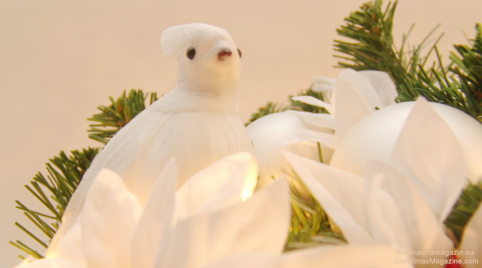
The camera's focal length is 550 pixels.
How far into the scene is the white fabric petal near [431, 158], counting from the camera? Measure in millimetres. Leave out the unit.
195
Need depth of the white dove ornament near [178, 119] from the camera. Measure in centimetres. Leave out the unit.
24.2
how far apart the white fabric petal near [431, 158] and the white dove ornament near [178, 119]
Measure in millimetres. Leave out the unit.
107
